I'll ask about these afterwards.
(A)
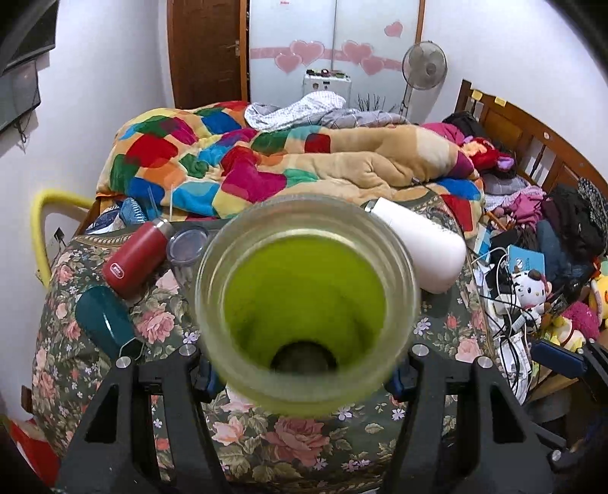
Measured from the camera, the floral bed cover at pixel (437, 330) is 25.1 cm away.
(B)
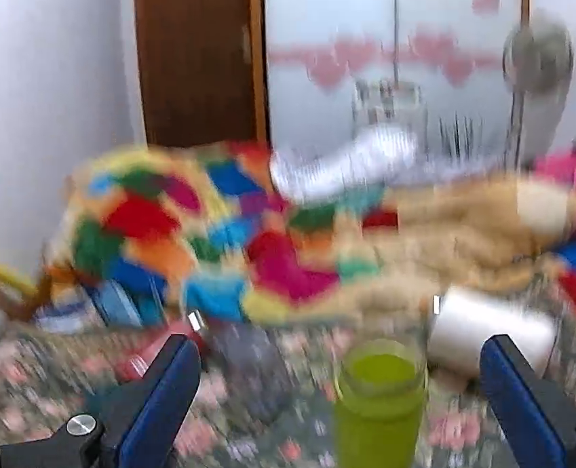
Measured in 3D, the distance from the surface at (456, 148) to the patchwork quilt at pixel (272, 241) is 180.2 cm.
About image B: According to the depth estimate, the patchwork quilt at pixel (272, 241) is 84.6 cm from the camera.
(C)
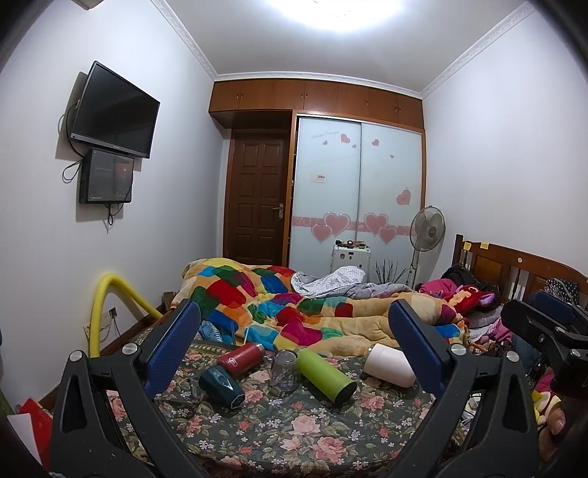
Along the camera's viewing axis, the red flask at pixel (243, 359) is 47.7 cm out.
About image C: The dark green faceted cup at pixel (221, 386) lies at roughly 36.6 cm from the camera.
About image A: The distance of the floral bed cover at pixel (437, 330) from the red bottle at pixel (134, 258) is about 40.7 cm.
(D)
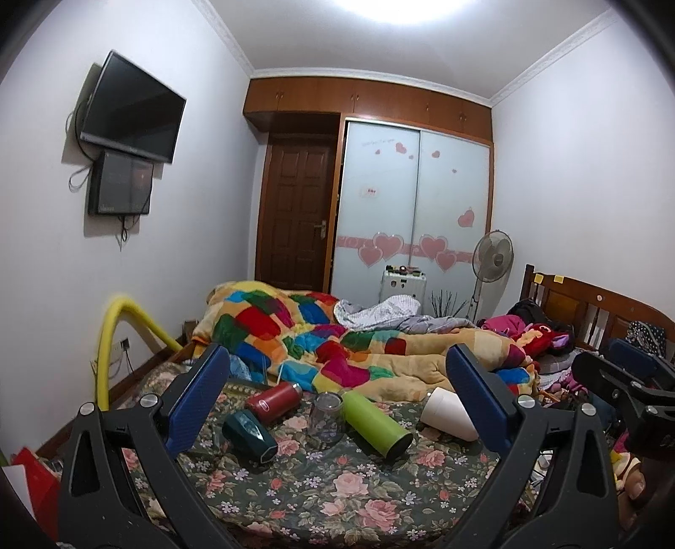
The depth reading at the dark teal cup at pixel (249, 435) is 35.0 cm.
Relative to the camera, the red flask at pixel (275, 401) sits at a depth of 45.8 cm.
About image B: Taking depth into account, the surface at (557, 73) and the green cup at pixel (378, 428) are 199.5 cm apart.
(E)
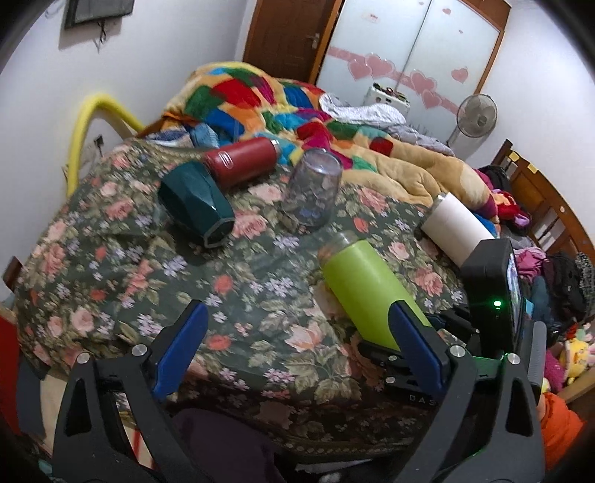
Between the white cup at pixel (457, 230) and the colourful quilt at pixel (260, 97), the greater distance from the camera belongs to the colourful quilt.
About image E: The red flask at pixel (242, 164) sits 29.5 cm from the camera.
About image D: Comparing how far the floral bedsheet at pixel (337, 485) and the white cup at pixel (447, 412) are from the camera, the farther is the white cup.
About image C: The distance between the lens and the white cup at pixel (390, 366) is 43.0 cm.
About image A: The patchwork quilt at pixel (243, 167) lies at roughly 56.9 cm from the camera.
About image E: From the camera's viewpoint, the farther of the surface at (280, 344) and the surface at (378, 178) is the surface at (378, 178).
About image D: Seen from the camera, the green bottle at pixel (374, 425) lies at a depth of 40.8 cm.
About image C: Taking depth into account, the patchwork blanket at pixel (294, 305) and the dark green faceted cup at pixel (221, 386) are 66.6 cm apart.
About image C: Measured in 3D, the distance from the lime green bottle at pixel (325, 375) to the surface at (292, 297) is 67.7 cm.
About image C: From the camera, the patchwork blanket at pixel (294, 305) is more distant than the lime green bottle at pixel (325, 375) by 59.1 cm.
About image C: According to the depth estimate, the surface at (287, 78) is 217.0 cm from the camera.
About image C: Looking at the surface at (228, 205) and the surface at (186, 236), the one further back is the surface at (228, 205).
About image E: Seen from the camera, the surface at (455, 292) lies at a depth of 29.5 cm.
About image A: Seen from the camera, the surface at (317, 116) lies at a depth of 74.5 cm.
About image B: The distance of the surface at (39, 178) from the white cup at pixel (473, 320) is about 192.2 cm.
